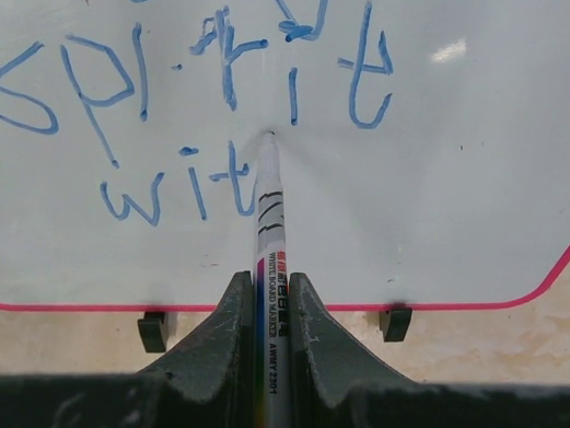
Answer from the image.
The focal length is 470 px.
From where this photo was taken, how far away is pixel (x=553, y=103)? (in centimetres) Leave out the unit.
18.0

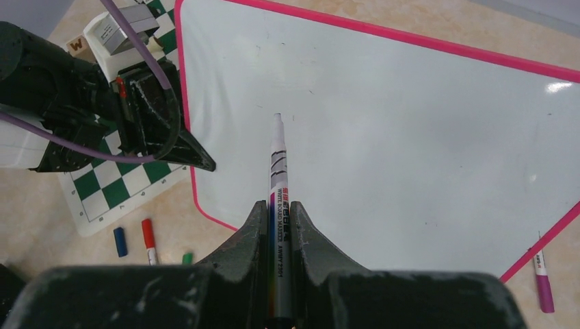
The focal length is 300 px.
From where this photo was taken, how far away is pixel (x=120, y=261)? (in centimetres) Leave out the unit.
42.7

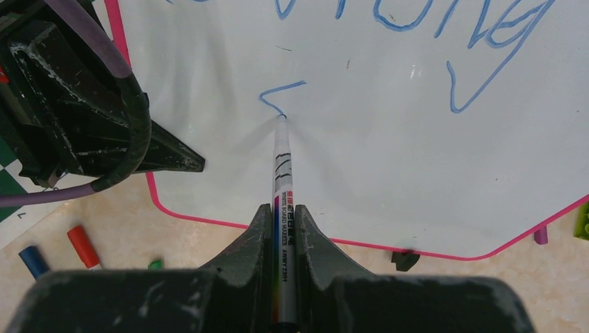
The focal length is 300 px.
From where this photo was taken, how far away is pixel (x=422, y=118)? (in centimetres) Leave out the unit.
18.5

